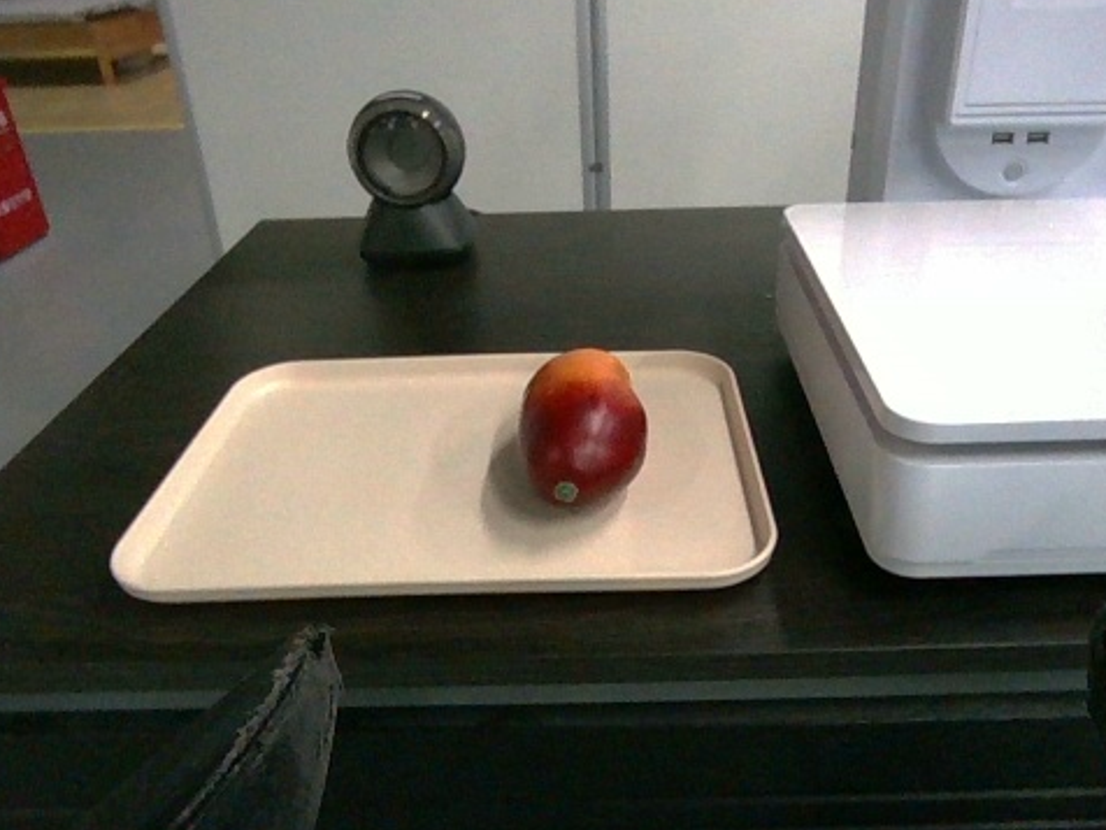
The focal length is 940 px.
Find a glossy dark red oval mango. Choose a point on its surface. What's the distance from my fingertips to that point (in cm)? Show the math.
Where the fingertips would meet: at (706, 640), depth ~ 10.0 cm
Glossy dark red oval mango: at (584, 426), depth ~ 44.1 cm
Forward = object depth - fingertip depth = 44.1 - 10.0 = 34.1 cm
Right of the fingertips ~ -2.8 cm
Down from the fingertips ~ -2.4 cm
Straight-line distance = sqrt(forward**2 + right**2 + down**2) = sqrt(34.1**2 + (-2.8)**2 + (-2.4)**2) = 34.3 cm
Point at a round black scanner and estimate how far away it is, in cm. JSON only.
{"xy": [410, 177], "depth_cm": 74.8}
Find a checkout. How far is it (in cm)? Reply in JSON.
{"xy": [47, 570], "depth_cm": 43.6}
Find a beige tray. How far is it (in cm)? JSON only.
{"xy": [326, 491], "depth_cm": 48.2}
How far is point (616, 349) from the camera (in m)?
0.621
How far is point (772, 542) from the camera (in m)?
0.420
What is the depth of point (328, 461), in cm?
51.0
